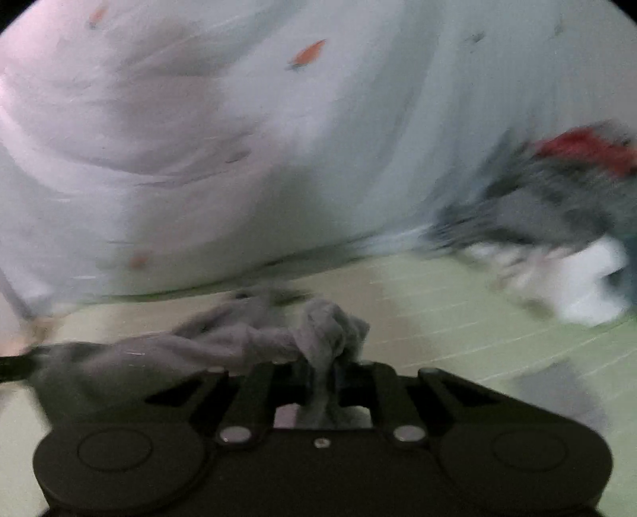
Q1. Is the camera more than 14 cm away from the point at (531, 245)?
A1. yes

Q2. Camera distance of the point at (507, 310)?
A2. 35.9 cm

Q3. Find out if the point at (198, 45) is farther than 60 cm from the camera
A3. no

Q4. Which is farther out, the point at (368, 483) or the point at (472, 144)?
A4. the point at (472, 144)

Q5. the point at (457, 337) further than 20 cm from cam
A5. yes

